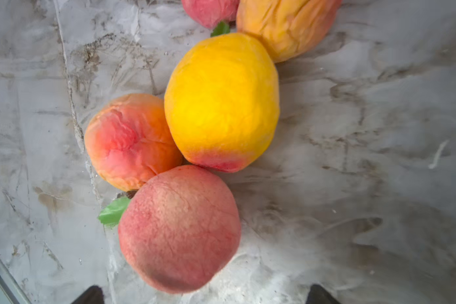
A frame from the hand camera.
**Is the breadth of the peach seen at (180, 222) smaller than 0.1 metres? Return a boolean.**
true

